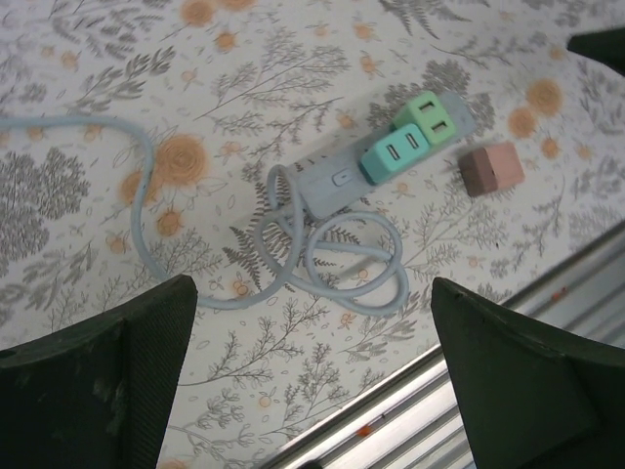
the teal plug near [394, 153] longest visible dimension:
55 mm.
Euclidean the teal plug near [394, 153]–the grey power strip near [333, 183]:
58 mm.
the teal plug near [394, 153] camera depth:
284 mm.
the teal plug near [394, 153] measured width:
30 mm.
